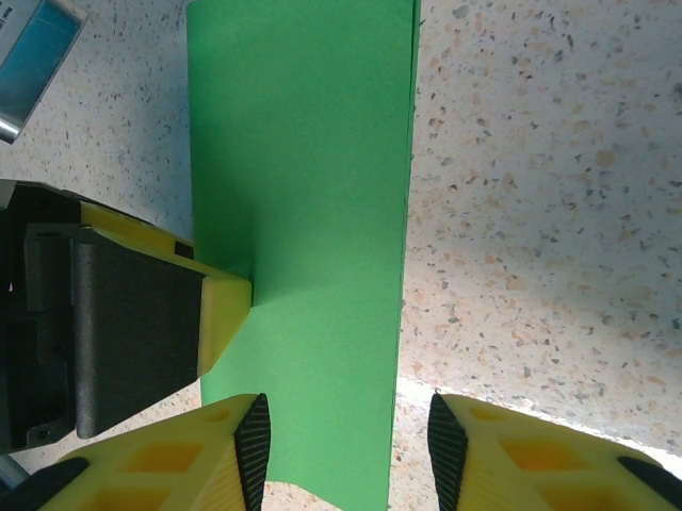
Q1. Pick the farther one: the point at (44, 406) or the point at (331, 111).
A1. the point at (331, 111)

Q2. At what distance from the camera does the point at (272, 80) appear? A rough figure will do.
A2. 6 inches

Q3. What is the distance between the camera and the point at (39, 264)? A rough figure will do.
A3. 4 inches

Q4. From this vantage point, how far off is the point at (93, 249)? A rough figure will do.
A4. 4 inches

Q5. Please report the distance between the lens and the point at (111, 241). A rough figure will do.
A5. 5 inches

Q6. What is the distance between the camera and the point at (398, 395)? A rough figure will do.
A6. 6 inches

